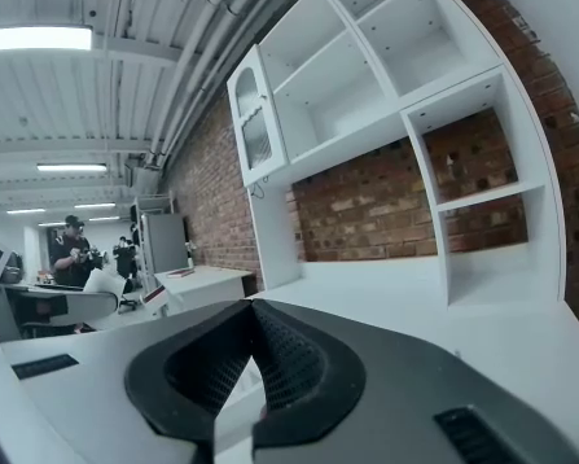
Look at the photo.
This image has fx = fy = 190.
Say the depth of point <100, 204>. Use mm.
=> 2921mm
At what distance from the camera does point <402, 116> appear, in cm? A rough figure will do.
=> 41cm
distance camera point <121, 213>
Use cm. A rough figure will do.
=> 338cm
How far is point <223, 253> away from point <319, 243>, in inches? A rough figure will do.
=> 43in
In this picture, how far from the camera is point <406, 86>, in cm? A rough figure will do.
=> 54cm
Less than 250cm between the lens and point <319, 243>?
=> Yes
